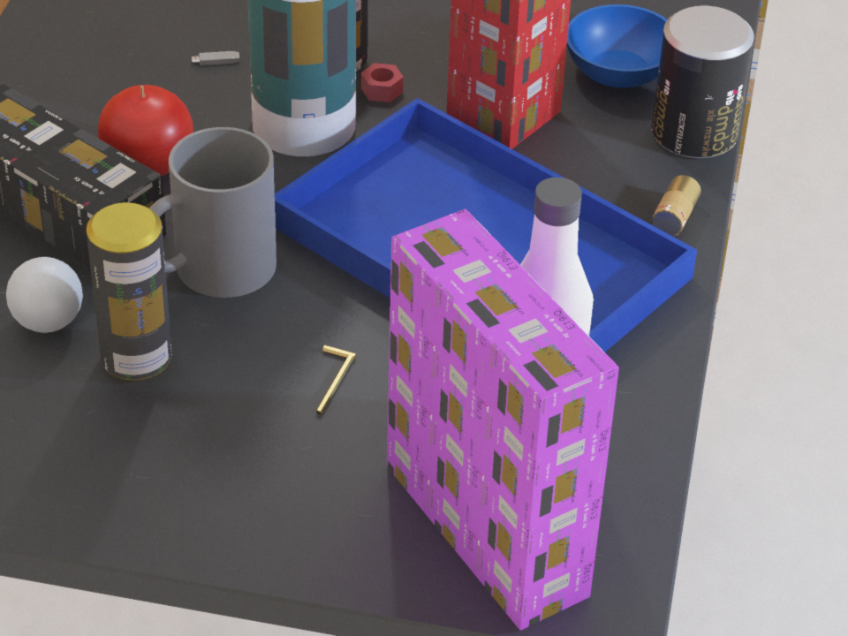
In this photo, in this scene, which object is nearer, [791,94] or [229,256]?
[229,256]

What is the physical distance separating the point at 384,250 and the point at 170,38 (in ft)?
1.14

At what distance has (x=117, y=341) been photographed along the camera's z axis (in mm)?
1507

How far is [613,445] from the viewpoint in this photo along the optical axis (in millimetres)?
1501

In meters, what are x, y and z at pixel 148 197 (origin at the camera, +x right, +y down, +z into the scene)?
(-0.215, -0.094, 1.618)

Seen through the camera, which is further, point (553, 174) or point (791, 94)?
point (791, 94)

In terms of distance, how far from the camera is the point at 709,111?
171.1 cm

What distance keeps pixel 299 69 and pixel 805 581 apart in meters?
1.24

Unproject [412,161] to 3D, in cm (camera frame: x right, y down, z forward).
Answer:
(-1.0, -13.1, 173.2)

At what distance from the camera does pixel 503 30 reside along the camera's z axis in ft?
5.50

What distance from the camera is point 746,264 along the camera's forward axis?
306.9 centimetres

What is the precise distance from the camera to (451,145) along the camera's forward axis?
68.76 inches

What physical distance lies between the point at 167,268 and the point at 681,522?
0.44 meters

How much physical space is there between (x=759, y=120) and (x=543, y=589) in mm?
2084

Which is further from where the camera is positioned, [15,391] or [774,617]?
[774,617]

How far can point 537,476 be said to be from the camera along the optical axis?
4.176 ft

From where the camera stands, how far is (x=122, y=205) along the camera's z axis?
4.845 feet
